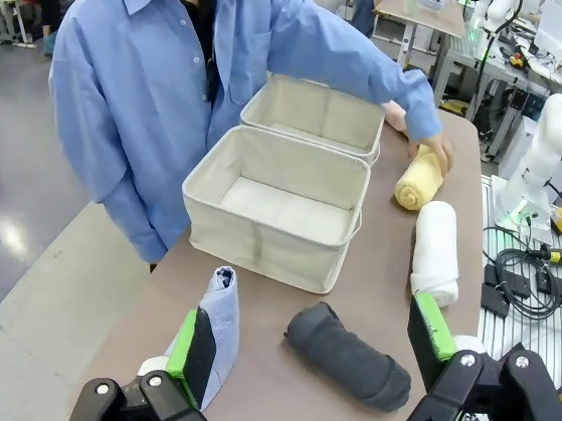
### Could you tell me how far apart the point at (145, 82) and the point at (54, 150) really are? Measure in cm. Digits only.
210.9

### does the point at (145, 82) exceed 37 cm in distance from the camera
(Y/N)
Y

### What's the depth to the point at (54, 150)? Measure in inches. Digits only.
85.0

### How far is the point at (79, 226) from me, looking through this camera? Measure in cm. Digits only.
172.4

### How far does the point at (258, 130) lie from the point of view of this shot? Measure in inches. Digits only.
27.4

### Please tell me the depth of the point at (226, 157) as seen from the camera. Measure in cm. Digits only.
71.1

